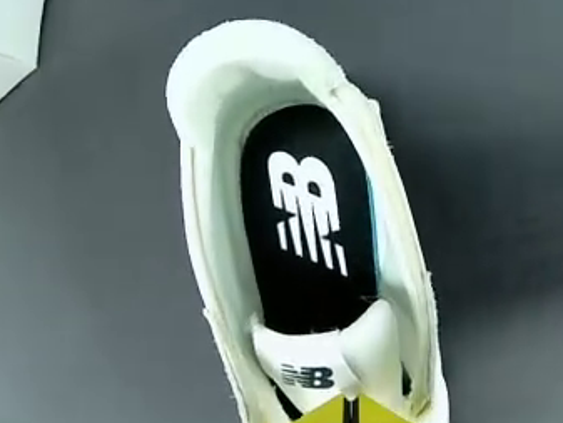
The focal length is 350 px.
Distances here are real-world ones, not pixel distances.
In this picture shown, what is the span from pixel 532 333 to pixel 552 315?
19 mm

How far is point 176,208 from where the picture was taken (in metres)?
0.212

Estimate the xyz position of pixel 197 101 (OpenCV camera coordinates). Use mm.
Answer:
(-26, -34, 101)

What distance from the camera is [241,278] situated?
143 millimetres

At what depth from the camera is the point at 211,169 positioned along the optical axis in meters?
0.124

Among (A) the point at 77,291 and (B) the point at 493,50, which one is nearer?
(B) the point at 493,50

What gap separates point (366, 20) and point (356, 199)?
0.387 ft

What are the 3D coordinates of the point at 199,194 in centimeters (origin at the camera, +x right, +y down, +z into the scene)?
(-2.9, -0.6, 12.3)

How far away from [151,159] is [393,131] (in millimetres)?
147

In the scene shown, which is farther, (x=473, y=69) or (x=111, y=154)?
(x=111, y=154)

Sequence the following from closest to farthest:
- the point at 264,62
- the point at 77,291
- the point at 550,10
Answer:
1. the point at 264,62
2. the point at 550,10
3. the point at 77,291

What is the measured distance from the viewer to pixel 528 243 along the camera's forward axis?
0.174 m

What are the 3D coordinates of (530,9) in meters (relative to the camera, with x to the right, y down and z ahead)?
(0.153, -0.148, 0.164)

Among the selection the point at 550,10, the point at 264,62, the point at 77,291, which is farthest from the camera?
the point at 77,291

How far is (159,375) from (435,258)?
20.3cm

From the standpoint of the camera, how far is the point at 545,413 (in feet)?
0.570

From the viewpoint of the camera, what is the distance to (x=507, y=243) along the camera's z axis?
17.7cm

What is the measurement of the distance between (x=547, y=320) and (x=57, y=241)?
1.170 ft

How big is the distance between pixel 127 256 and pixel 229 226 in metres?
0.115

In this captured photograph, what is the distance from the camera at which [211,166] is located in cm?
12.4

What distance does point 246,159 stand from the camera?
0.529ft

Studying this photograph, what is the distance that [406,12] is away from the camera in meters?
0.181

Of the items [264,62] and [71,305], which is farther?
[71,305]
